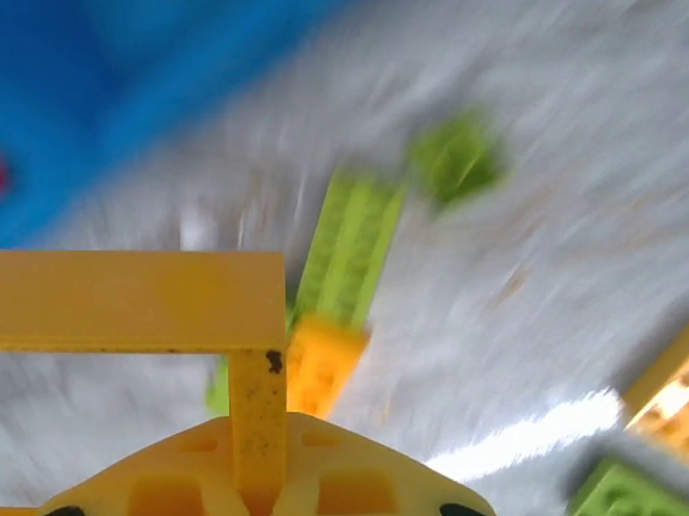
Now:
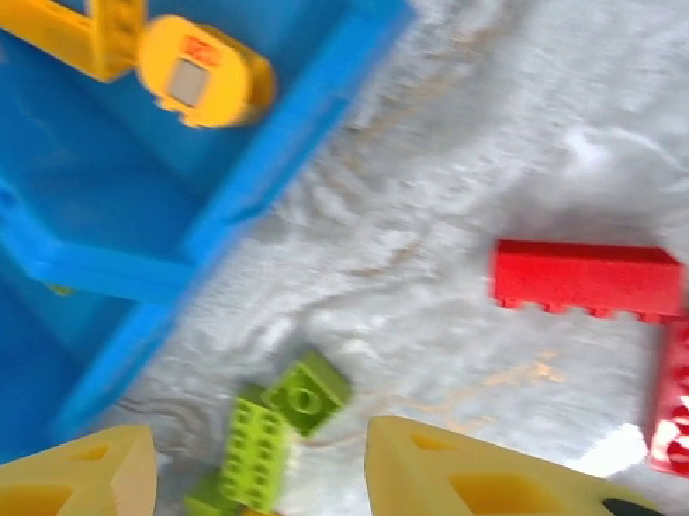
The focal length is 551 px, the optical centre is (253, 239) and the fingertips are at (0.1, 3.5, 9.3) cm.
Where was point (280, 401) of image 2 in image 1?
[419, 163]
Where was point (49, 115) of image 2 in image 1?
out of view
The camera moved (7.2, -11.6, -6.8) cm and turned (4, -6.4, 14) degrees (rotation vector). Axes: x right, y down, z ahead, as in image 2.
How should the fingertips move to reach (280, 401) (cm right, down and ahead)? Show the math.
Match in image 1: (419, 163)
Lens distortion: small
With the camera's turn undone = (419, 163) rotated by (-4, 6.4, -14) degrees = (466, 153)
Parallax in y = 153 - 401 = -248 px
Pixels from centre = 153 - 239 = -86 px
Depth = (focal length · move down - pixels from centre · move ahead) / parallax = (551 · (-11.6) - (-86) · (-6.8)) / (-248) = (-6391.6 - 584.8) / (-248) = -6976.4 / (-248) = 28.1 cm
Right of the camera = (x - centre x) · depth / focal length = (280 - 253) · 28.1 / 551 = 1.4 cm
Down from the camera = (y - centre y) · depth / focal length = (401 - 239) · 28.1 / 551 = 8.3 cm
From the fingertips = (right, down, depth) - fingertips = (1.4, 8.3, 28.1) - (0.1, 3.5, 9.3) = (1.3, 4.8, 18.8) cm
If I closed now, would that point be between the fingertips? no
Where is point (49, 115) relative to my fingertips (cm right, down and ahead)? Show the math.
Match in image 1: out of view, so can't triangulate
Depth ≈ 27.0 cm
Right of the camera = (x - centre x) · depth / focal length = (49 - 253) · 27.0 / 551 = -10.0 cm
Down from the camera = (y - centre y) · depth / focal length = (115 - 239) · 27.0 / 551 = -6.1 cm
From the fingertips = (right, down, depth) - fingertips = (-10.0, -6.1, 27.0) - (0.1, 3.5, 9.3) = (-10.1, -9.6, 17.7) cm
If I closed now, would that point be between the fingertips? no
